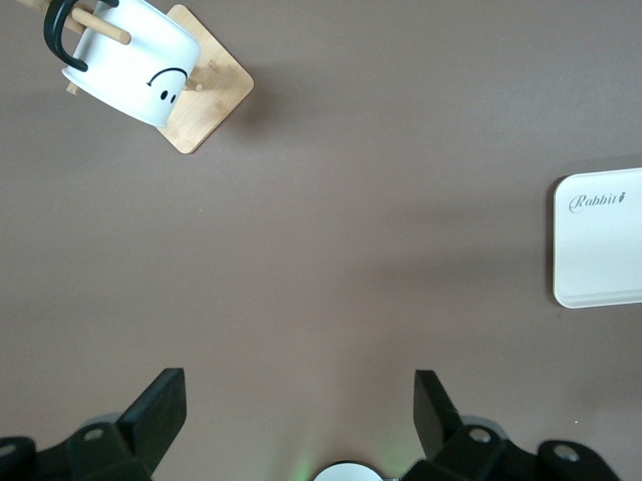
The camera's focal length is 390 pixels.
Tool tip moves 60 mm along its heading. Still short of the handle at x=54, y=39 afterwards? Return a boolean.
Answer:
True
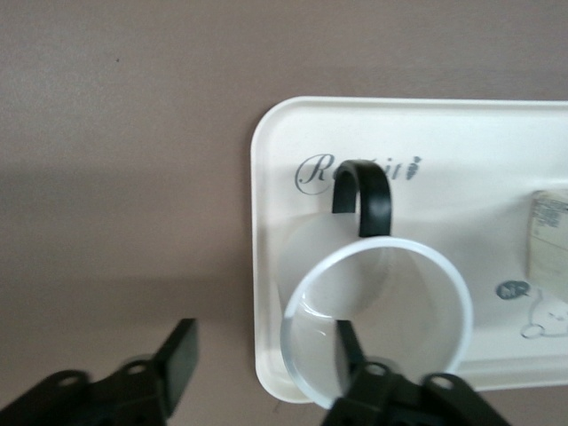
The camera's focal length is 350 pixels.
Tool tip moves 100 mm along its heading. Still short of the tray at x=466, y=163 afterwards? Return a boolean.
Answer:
False
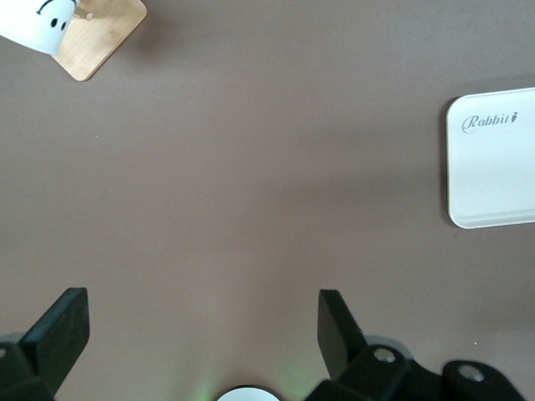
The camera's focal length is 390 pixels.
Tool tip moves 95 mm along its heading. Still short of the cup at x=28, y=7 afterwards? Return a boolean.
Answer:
True
